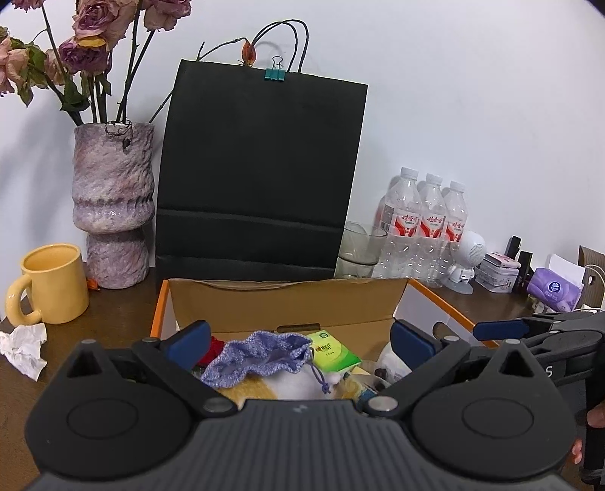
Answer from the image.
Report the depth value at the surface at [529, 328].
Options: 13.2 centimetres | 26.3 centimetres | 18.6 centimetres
18.6 centimetres
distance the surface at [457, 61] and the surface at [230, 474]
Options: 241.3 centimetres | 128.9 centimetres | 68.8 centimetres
68.8 centimetres
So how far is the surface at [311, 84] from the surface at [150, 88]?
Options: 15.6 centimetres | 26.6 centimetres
26.6 centimetres
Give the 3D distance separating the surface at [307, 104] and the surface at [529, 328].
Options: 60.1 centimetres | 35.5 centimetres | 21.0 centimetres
35.5 centimetres
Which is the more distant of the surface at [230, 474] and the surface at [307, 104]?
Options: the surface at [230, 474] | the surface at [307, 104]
the surface at [307, 104]
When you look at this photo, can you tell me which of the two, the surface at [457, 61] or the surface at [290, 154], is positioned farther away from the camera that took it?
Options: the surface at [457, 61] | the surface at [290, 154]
the surface at [457, 61]
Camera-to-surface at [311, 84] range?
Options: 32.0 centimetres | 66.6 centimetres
32.0 centimetres
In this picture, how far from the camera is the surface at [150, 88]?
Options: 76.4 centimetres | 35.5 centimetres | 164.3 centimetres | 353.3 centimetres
35.5 centimetres
